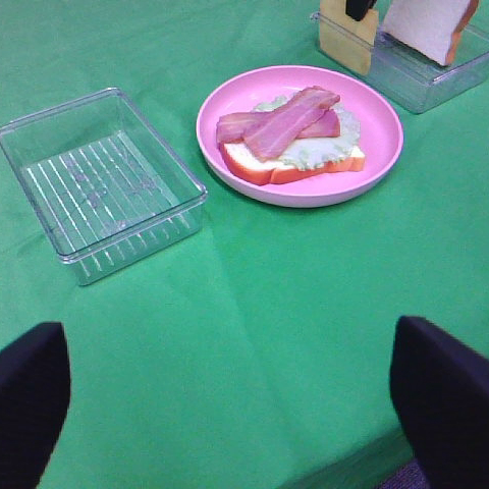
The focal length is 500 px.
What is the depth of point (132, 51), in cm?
66.9
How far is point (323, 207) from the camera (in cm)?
48.6
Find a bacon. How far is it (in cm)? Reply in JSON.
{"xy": [267, 138], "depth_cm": 50.5}
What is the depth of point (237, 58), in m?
0.659
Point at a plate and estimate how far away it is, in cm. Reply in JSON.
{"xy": [254, 87], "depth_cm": 58.0}
